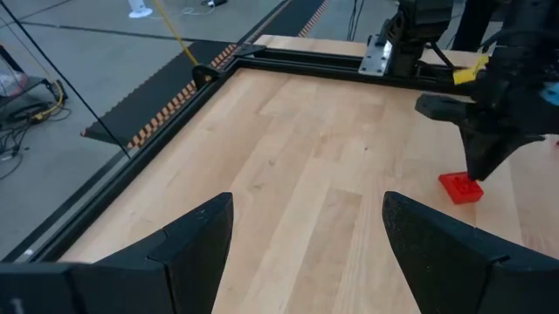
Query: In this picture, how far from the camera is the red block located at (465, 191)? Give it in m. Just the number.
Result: 0.362
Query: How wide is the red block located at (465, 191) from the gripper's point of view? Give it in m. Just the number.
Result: 0.032
